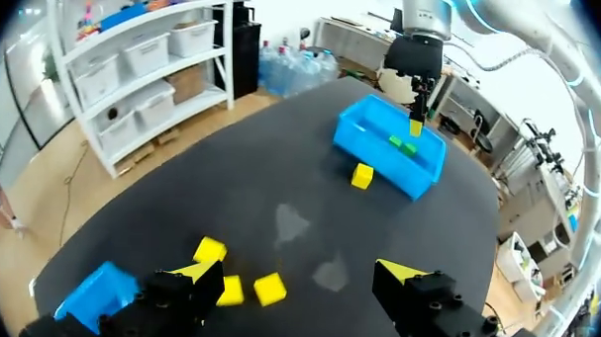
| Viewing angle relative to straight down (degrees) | 42 |
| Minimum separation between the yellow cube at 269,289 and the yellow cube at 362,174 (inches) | 8.4 |
